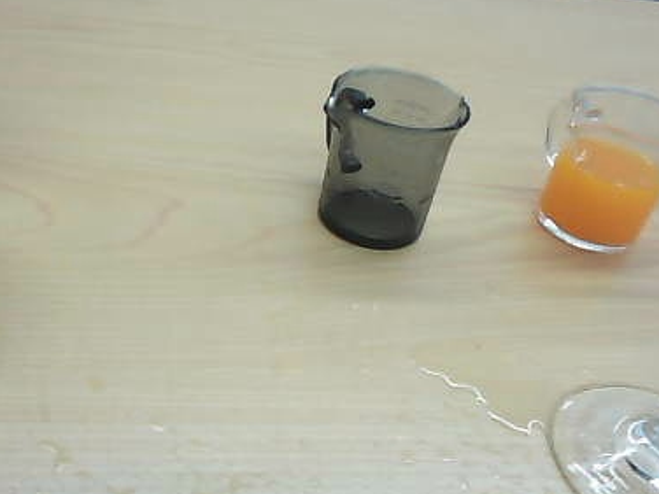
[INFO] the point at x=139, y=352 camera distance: 276 mm
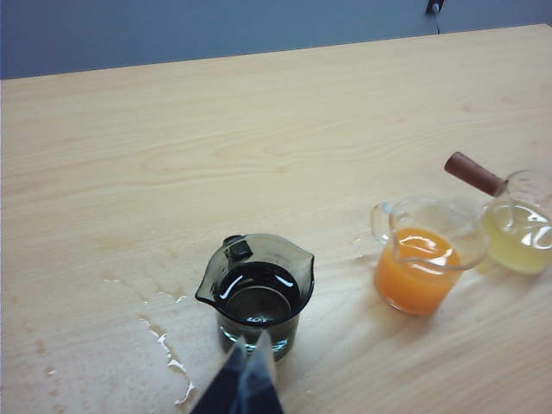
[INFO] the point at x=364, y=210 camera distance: 339 mm
